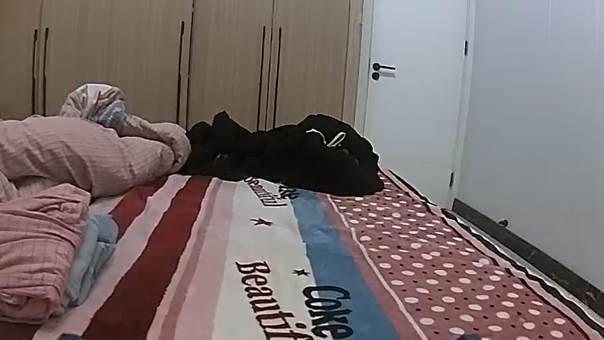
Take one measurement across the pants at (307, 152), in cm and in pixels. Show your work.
True span ≈ 59.3 cm
Edge pixels: (186, 135), (377, 162)
Span in pixels = √((377 − 186)² + (162 − 135)²) = 193 px
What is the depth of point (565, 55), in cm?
169.2
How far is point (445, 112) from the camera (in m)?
2.78
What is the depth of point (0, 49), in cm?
187.1
